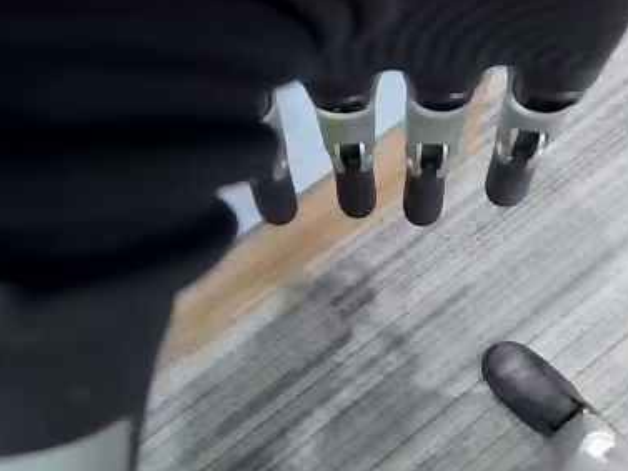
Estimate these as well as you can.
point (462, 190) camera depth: 63 cm
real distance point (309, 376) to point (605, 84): 51 cm
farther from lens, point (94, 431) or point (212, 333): point (212, 333)
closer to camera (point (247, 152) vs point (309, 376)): point (247, 152)
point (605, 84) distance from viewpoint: 64 cm
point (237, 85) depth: 6 cm
